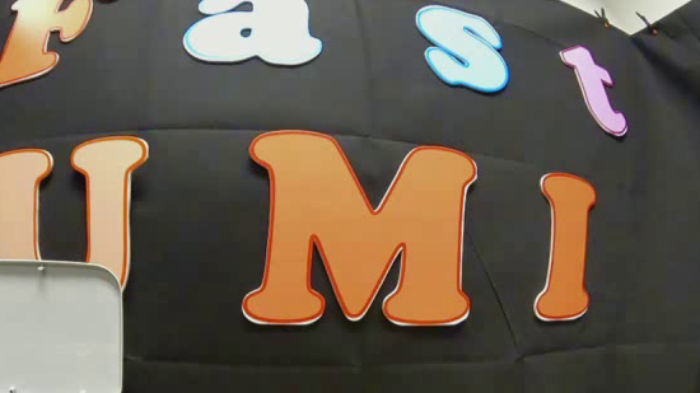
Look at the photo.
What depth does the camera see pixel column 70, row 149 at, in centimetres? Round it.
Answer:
around 55 centimetres
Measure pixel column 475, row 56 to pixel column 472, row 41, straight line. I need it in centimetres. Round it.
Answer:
around 5 centimetres
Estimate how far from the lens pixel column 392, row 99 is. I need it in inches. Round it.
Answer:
around 27 inches
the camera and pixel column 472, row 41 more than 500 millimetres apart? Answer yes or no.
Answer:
yes
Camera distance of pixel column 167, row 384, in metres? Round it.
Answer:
around 0.52 metres
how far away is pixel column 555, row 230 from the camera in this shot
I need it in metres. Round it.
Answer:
around 0.71 metres
